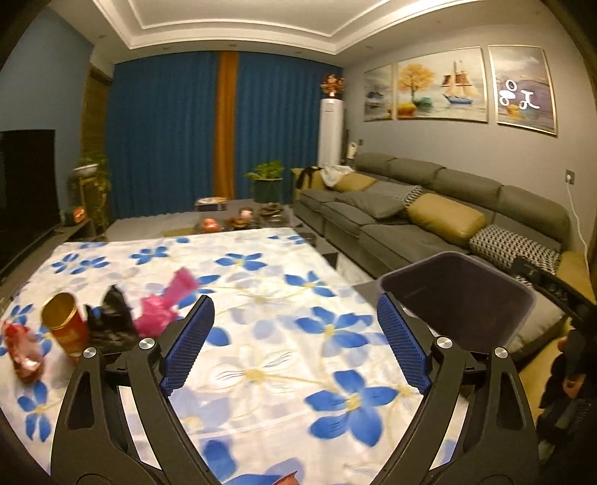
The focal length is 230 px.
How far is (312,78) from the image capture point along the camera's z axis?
2.939 metres

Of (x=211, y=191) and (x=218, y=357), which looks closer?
(x=218, y=357)

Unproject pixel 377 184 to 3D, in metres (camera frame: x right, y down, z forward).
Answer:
(0.863, -0.564, 2.243)

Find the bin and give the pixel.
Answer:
(515, 295)

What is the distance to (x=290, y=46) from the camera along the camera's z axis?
231.9 centimetres

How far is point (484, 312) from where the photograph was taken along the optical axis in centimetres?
30.9

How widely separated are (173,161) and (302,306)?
3.134 meters

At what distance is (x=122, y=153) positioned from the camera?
7.698ft

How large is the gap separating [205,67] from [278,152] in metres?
1.761

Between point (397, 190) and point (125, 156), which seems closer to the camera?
point (397, 190)

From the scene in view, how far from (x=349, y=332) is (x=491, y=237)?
1.371 meters

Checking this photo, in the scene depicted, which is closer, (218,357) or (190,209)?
(218,357)

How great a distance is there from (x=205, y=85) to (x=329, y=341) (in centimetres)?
341.3

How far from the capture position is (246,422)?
161 millimetres

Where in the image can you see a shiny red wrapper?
(22, 354)

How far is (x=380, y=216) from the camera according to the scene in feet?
5.548

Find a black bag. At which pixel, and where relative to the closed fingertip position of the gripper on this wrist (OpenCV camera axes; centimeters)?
(112, 323), offset (-20.8, 6.2, 5.1)

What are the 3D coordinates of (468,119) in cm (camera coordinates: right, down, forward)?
(156.0, -107.0, 139.4)

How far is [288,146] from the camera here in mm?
3246

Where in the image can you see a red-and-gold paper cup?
(67,325)

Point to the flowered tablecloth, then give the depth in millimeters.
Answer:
(269,306), 341 millimeters

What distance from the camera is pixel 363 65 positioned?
2.539 metres

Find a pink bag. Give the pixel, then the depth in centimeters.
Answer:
(164,302), 25.3 centimeters
